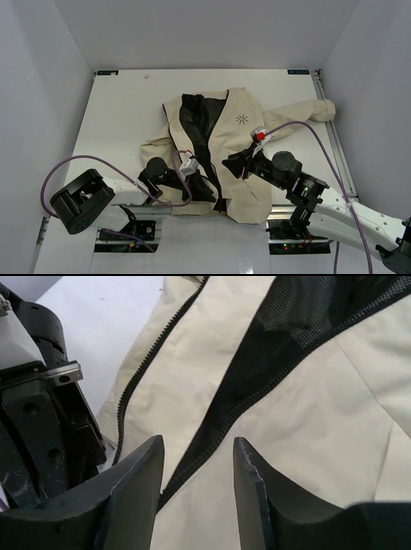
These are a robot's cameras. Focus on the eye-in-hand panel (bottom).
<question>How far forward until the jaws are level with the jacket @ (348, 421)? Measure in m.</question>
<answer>Something like 0.082 m.</answer>
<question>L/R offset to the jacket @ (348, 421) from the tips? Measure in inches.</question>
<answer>That's 4.6 in to the right.</answer>
